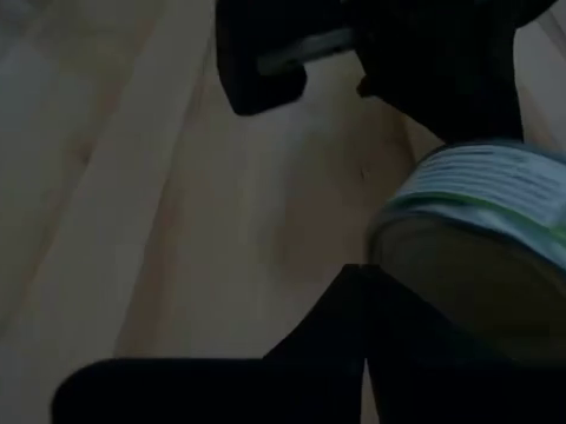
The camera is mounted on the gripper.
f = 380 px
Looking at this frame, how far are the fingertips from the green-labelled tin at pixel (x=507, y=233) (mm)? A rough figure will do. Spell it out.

forty millimetres

